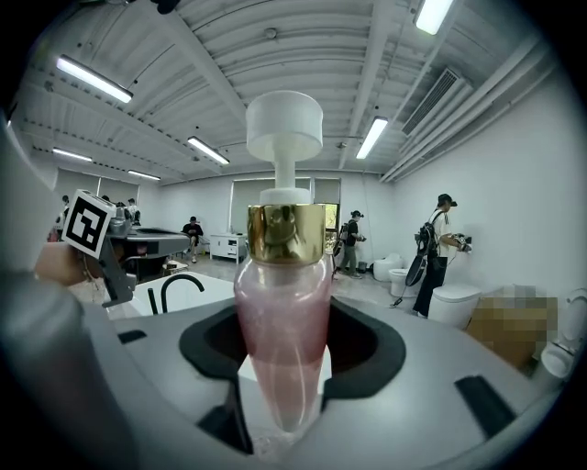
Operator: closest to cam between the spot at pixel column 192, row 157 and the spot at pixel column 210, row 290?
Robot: spot at pixel column 210, row 290
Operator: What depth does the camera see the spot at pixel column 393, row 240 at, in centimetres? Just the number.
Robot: 304
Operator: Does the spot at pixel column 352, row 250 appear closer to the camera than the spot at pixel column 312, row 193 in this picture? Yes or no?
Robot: yes
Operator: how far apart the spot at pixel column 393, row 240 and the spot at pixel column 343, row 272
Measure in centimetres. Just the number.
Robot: 152
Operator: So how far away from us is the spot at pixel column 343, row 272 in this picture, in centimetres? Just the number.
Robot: 313
